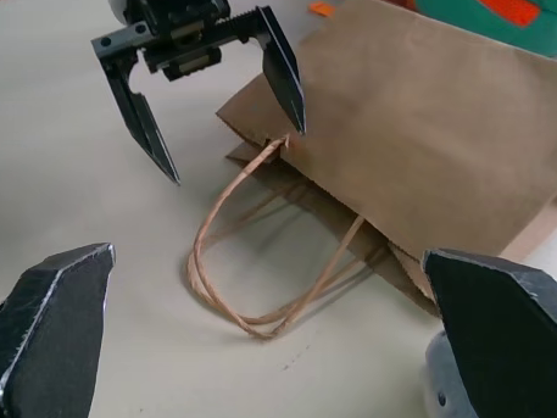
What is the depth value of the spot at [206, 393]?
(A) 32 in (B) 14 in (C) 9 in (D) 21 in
C

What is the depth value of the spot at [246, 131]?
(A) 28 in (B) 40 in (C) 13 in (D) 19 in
C

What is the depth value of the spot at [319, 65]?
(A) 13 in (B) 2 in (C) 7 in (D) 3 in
A

